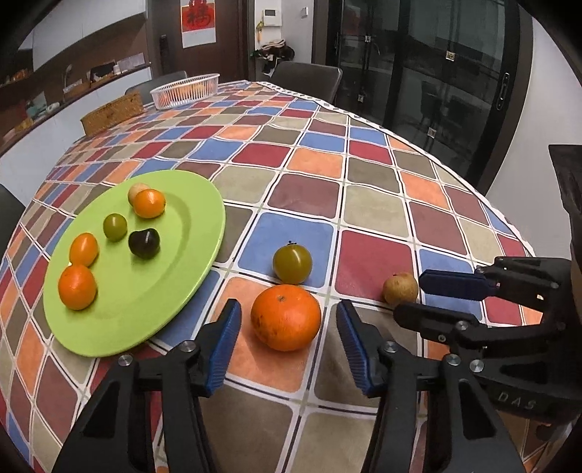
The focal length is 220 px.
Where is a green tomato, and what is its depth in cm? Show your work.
Pixel: (291, 260)
Endpoints: (281, 247), (304, 280)
Span in the image = √((304 − 281)² + (280 − 247)²) = 40 px
True span ≈ 2.8 cm
Distance = focal length × true span ÷ span in the image = 220 × 2.8 ÷ 40 = 15.4 cm
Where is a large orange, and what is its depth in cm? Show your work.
Pixel: (286, 314)
Endpoints: (251, 318), (321, 318)
Span in the image = 321 − 251 = 70 px
True span ≈ 3.9 cm
Distance = focal length × true span ÷ span in the image = 220 × 3.9 ÷ 70 = 12.3 cm
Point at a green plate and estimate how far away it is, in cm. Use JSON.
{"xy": [140, 294], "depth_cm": 14.3}
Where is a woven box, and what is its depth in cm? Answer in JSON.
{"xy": [126, 107], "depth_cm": 52.8}
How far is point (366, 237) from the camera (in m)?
0.194
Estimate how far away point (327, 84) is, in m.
0.501
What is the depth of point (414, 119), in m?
1.020
